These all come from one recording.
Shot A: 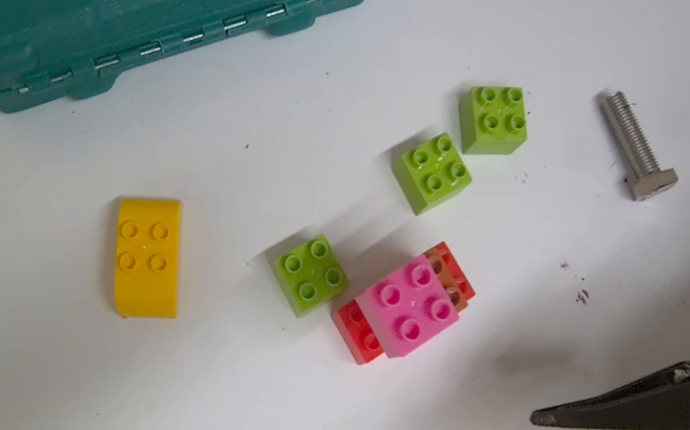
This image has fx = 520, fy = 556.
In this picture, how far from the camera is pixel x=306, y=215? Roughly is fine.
It's 12 in away.
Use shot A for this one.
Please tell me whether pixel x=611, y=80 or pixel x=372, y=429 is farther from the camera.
Pixel x=611, y=80 is the farther one.
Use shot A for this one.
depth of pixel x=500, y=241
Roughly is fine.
Depth: 13 in.
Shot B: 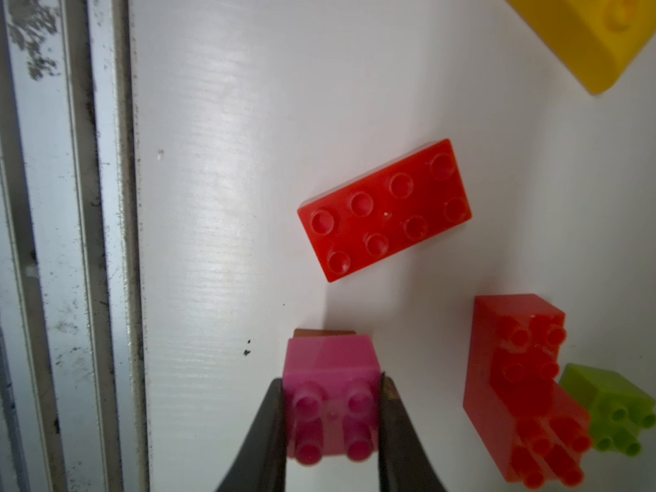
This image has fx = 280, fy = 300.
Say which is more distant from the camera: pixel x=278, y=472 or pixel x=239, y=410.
It's pixel x=239, y=410.
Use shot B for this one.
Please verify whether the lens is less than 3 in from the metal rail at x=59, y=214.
no
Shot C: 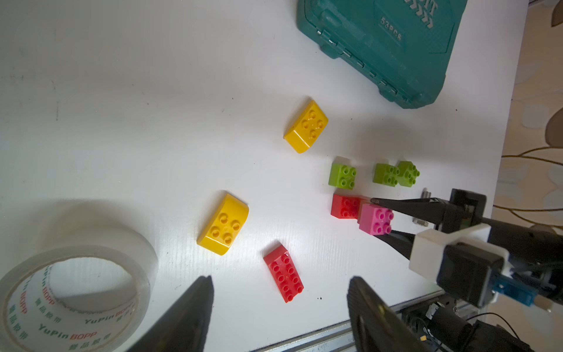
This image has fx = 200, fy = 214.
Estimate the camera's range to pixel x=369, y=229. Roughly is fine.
That's 10 in.
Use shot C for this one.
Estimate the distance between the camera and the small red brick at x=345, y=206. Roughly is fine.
It's 11 in away.
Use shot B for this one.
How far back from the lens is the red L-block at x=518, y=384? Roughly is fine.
Somewhere near 5 in.
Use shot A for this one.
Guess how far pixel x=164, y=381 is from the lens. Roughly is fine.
The camera is 10 in from pixel x=164, y=381.
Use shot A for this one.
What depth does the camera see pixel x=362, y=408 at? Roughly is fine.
11 in, roughly.
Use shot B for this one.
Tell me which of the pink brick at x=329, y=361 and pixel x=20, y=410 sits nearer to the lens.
Going with the pink brick at x=329, y=361.
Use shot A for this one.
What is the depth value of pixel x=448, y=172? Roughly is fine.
The camera is 12 in from pixel x=448, y=172.
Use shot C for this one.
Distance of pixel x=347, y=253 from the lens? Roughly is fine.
It's 13 in away.
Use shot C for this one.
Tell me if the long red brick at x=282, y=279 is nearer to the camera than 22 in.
yes
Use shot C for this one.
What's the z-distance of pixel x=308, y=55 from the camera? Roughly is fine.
Approximately 10 in.
